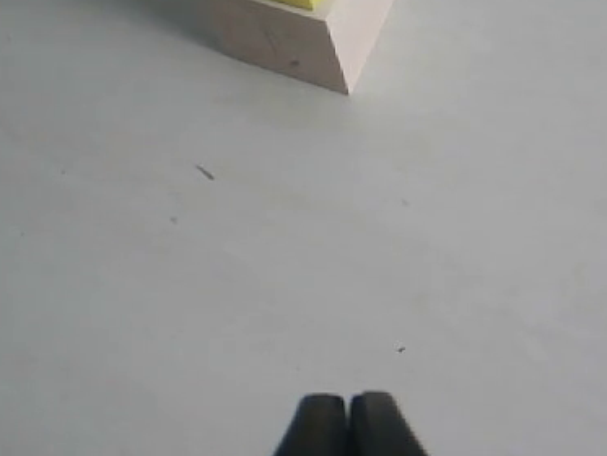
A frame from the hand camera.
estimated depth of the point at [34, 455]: 430 mm
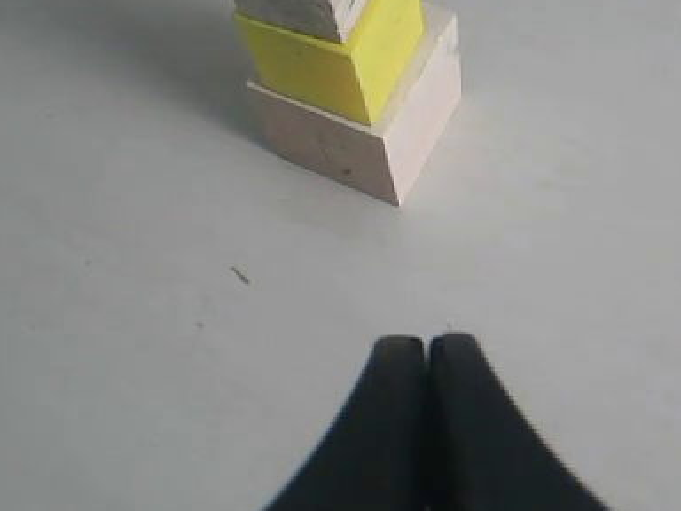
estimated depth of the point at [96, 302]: 489 mm
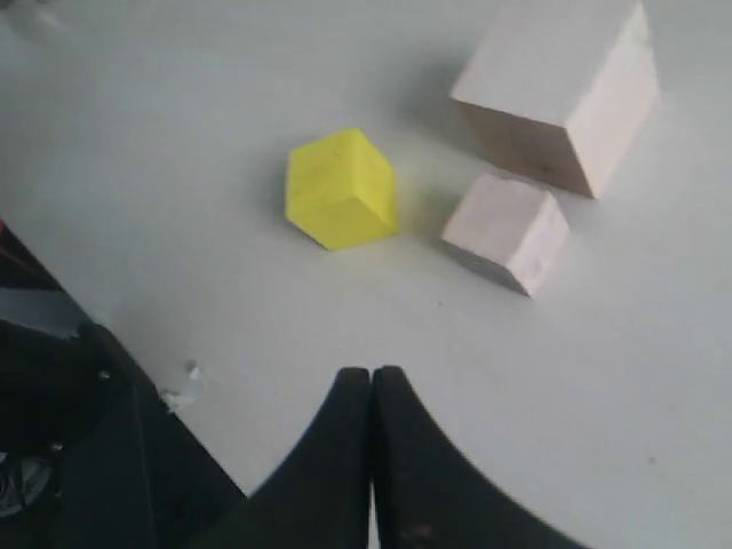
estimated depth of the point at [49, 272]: 664 mm
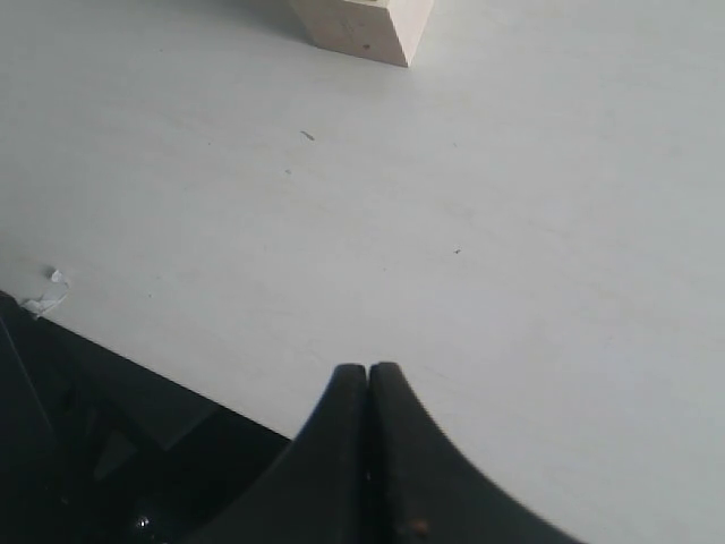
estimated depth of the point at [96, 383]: 466 mm
